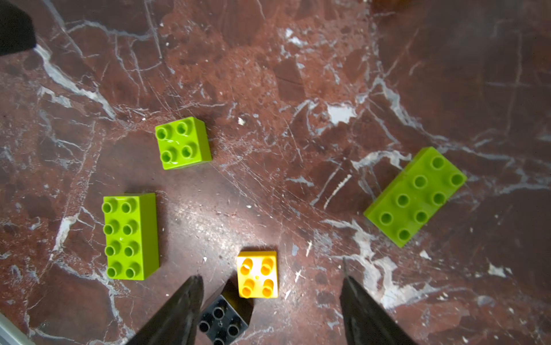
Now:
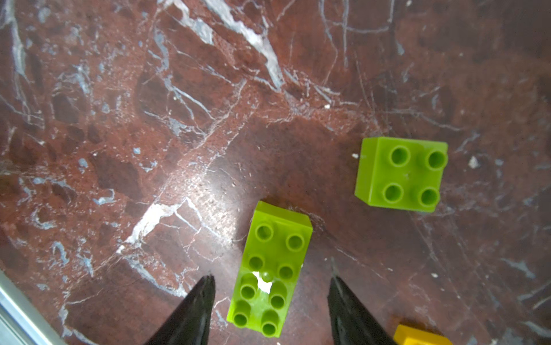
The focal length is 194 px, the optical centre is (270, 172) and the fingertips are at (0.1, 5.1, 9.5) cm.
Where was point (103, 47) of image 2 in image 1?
[14, 131]
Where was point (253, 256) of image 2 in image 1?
[106, 225]
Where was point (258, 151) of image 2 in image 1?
[114, 161]
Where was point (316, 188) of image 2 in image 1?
[154, 172]
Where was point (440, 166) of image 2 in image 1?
[184, 131]
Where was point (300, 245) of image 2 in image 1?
[129, 209]
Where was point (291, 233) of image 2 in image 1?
[122, 202]
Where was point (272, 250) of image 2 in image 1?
[114, 218]
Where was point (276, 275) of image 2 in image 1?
[122, 233]
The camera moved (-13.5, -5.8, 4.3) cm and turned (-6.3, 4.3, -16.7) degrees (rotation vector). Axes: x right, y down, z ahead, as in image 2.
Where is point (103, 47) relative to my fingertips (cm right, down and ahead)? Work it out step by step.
In image 1: (14, 131)
Lens distortion: small
Without the rotation = (14, 131) rotated by (6.3, -4.3, 16.7) degrees = (-16, 14)
Shift in x = -16 - 103 = -119 px
Pixels from centre = -16 - 270 = -286 px
Depth = (focal length × move right - pixels from centre × move ahead) / shift = (194 × (-13.5) - (-286) × 4.3) / (-119) = (-2619 - (-1229.8)) / (-119) = -1389.2 / (-119) = 11.7 cm
Right of the camera ≈ -10.1 cm
Down from the camera ≈ -7.1 cm
From the fingertips = (right, down, depth) - fingertips = (-10.1, -7.1, 11.7) - (0.1, 5.1, 9.5) = (-10.2, -12.2, 2.2) cm
Would closing now pinch that exact spot? no
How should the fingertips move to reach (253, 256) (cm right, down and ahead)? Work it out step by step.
In image 1: (106, 225)
Lens distortion: small
Without the rotation = (106, 225) rotated by (6.3, -4.3, 16.7) degrees = (75, 152)
Shift in x = 75 - 253 = -178 px
Pixels from centre = 75 - 270 = -195 px
Depth = (focal length × move right - pixels from centre × move ahead) / shift = (194 × (-13.5) - (-195) × 4.3) / (-178) = (-2619 - (-838.5)) / (-178) = -1780.5 / (-178) = 10.0 cm
Right of the camera ≈ -0.9 cm
Down from the camera ≈ 4.0 cm
From the fingertips = (right, down, depth) - fingertips = (-0.9, 4.0, 10.0) - (0.1, 5.1, 9.5) = (-1.0, -1.1, 0.5) cm
Would closing now pinch that exact spot? maybe
